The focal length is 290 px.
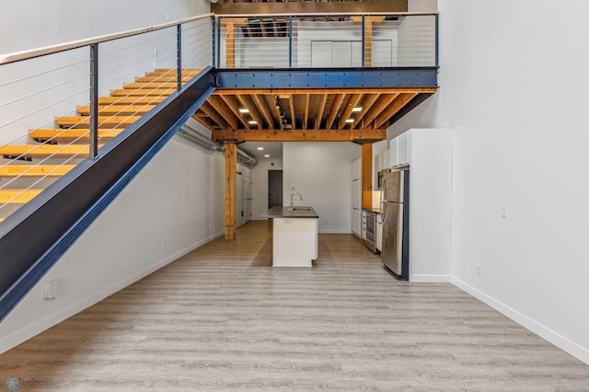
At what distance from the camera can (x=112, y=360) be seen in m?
2.23

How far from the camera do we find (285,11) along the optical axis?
22.7ft

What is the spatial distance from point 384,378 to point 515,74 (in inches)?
123

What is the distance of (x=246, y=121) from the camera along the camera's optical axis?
6.86 meters

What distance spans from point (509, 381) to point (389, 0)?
7.41m

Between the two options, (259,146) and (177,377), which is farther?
(259,146)

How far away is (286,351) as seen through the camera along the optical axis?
2.35 meters

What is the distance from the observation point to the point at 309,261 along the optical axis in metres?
5.02

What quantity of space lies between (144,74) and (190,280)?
11.0 feet

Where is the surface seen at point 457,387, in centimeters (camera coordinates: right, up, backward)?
(108, -127, -195)

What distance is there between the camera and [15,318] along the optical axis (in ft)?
7.97

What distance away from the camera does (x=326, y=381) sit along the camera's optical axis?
6.57 feet

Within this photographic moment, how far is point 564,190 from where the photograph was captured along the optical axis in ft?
7.92

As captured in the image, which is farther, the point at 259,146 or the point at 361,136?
the point at 259,146

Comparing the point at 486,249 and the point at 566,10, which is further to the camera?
the point at 486,249

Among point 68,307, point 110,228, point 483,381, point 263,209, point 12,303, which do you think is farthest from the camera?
point 263,209

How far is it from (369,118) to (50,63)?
5.64 metres

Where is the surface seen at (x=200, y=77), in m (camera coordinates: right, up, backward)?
(-1.29, 1.62, -4.02)

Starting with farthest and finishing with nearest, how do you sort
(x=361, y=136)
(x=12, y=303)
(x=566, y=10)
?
(x=361, y=136), (x=566, y=10), (x=12, y=303)

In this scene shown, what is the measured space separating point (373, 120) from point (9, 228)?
6617mm

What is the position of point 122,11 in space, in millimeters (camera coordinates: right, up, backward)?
(-2421, 2602, -4145)

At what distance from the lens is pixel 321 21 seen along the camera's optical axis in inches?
299

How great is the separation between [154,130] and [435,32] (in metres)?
4.42
